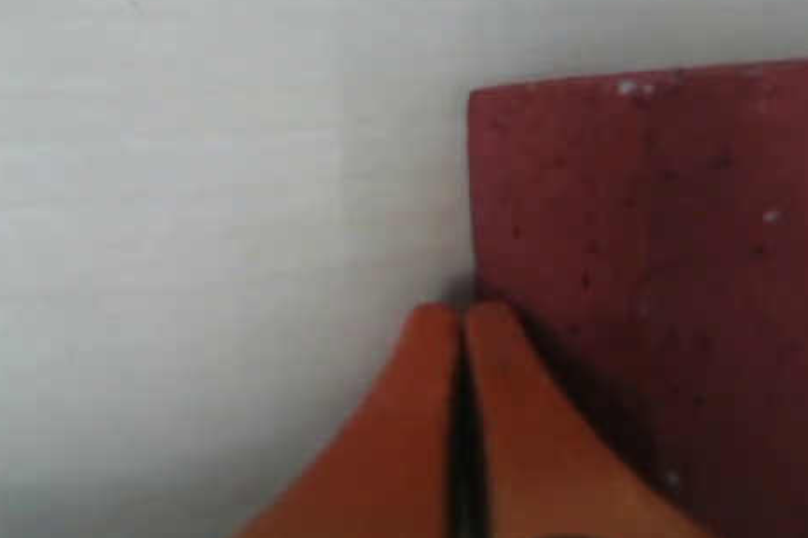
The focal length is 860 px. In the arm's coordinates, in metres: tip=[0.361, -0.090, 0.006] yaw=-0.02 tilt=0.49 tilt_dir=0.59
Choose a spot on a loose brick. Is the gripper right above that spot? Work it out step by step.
Loose brick: at (770, 324)
Going straight down, the gripper lands at: (432, 348)
Error right in the image ≈ 0.018 m
Error up in the image ≈ 0.016 m
Image right, in the arm's axes = (cos(yaw), sin(yaw)) = (cos(-0.02), sin(-0.02)) = (1.000, -0.020)
Image up, in the arm's axes = (-sin(yaw), cos(yaw)) = (0.020, 1.000)
Move = error right · image right + error up · image up = 0.018 · (1.000, -0.020) + 0.016 · (0.020, 1.000) = (0.018, 0.016) m
New position = tip + move = (0.361, -0.090) + (0.018, 0.016) = (0.379, -0.074) m
Length of the move = √(0.018² + 0.016²) = 0.024 m
Lined up (within 0.02 m)? 0.024 ≥ 0.02, so no
